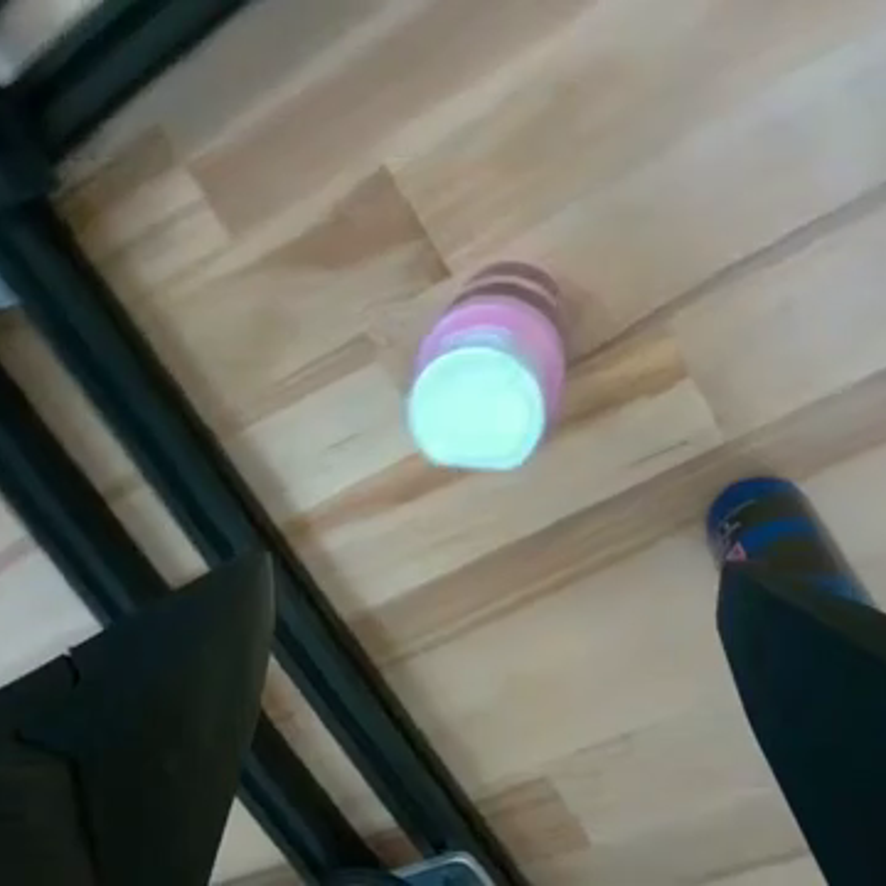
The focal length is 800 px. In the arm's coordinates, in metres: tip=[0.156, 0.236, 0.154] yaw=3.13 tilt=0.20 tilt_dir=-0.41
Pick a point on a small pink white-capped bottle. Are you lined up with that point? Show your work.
Small pink white-capped bottle: at (493, 353)
Where the gripper would land: (526, 480)
Gap right in the picture ≈ -0.006 m
Gap up in the picture ≈ 0.025 m
Picture right, in the arm's axes = (cos(yaw), sin(yaw)) = (cos(3.13), sin(3.13)) = (-1.000, 0.012)
Picture up, in the arm's axes = (-sin(yaw), cos(yaw)) = (-0.012, -1.000)
Move = gap right · picture right + gap up · picture up = -0.006 · (-1.000, 0.012) + 0.025 · (-0.012, -1.000) = (0.006, -0.025) m
Goal = tip + move = (0.156, 0.236) + (0.006, -0.025) = (0.162, 0.211) m
Distance to move = √(0.006² + (-0.025)²) = 0.026 m
Lined up (within 0.02 m)? 0.026 ≥ 0.02, so no
